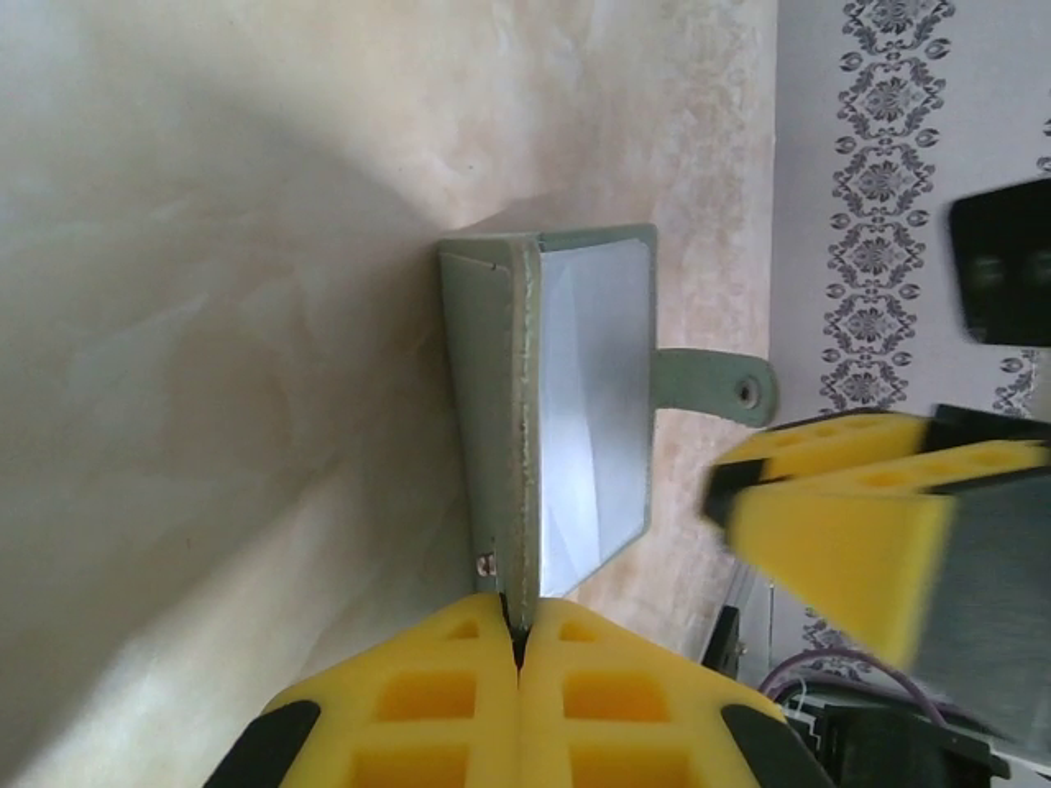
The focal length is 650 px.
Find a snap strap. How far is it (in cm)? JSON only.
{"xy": [723, 383], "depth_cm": 20.5}
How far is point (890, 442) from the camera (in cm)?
16.7
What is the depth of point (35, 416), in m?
0.07
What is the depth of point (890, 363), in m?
0.55
